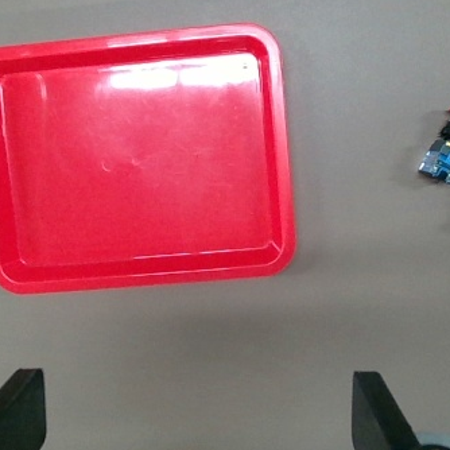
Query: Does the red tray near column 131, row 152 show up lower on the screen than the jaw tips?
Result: no
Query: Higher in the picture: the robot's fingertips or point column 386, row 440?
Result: the robot's fingertips
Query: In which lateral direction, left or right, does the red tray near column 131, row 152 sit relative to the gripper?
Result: left
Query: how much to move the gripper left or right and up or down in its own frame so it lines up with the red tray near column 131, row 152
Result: 103 millimetres left, 61 millimetres up
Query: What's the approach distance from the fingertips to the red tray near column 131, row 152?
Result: about 418 millimetres
